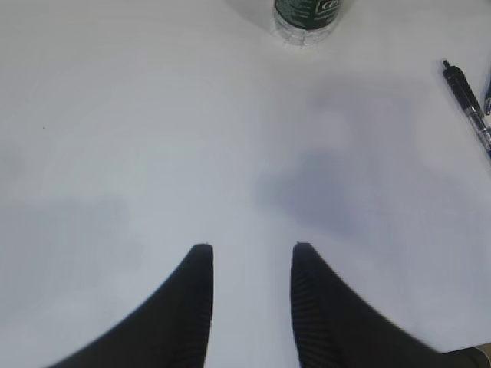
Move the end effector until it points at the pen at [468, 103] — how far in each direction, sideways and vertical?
Right 20.0 cm, up 0.5 cm.
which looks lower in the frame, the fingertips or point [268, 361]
Point [268, 361].
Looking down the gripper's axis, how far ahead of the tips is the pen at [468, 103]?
~24.8 cm.
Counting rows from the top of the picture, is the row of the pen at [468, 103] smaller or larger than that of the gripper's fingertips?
Smaller.
